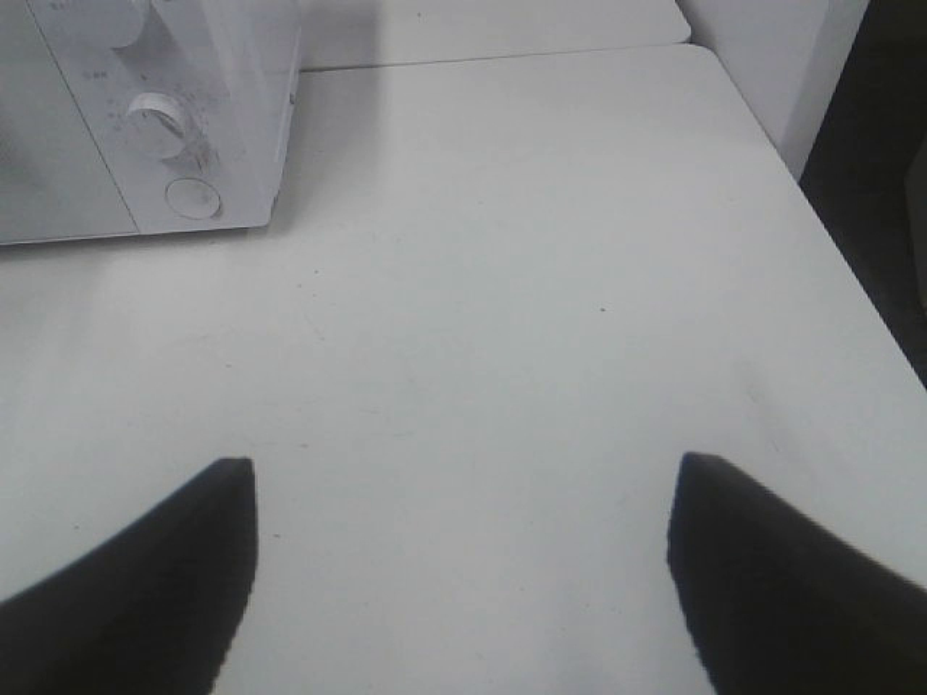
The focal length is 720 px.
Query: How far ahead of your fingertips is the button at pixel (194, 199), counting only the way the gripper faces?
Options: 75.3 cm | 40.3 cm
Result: 40.3 cm
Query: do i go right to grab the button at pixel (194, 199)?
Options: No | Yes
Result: No
